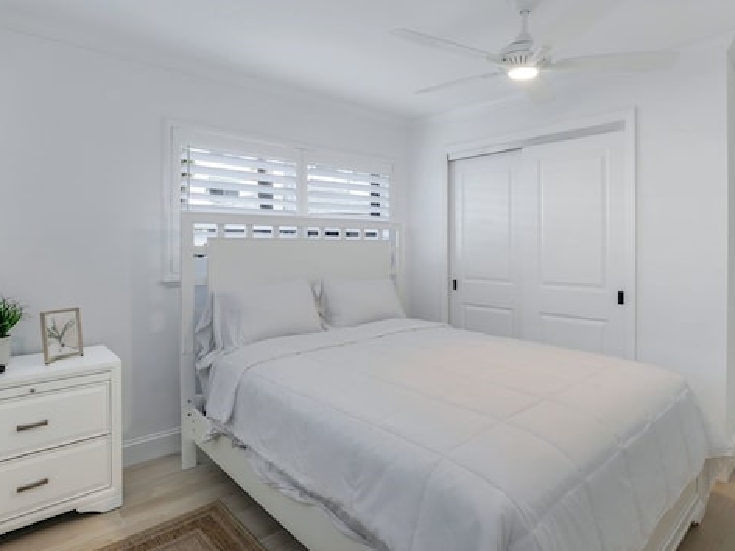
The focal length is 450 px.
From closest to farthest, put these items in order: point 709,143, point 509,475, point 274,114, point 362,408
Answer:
point 509,475 < point 362,408 < point 709,143 < point 274,114

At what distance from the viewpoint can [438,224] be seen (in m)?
4.07

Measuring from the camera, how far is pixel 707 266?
7.87ft

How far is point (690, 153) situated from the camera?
2439 mm

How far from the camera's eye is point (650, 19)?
2.14m

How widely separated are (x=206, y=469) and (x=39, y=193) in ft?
5.82

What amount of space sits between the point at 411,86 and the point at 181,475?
294 centimetres

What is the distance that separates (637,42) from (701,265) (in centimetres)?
134

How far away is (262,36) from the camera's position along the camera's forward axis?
8.28 feet

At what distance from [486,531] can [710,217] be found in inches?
90.8

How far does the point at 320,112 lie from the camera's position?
358cm

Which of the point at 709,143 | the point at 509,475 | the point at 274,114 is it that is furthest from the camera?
the point at 274,114

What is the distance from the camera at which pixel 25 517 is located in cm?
217

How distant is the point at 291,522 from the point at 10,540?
1324mm

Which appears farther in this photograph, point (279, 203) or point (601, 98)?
point (279, 203)

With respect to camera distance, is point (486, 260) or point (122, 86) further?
point (486, 260)

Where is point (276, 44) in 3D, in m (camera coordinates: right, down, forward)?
(-0.52, -1.36, 2.62)

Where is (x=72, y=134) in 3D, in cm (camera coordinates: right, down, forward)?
(-162, -79, 260)

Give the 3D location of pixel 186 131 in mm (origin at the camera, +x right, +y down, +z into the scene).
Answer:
(-1149, -930, 2950)

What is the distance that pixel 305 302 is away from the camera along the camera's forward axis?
2.93 metres

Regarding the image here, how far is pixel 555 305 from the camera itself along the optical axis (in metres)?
3.22

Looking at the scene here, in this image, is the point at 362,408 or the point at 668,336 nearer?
the point at 362,408

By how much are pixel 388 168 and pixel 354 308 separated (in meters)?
1.58
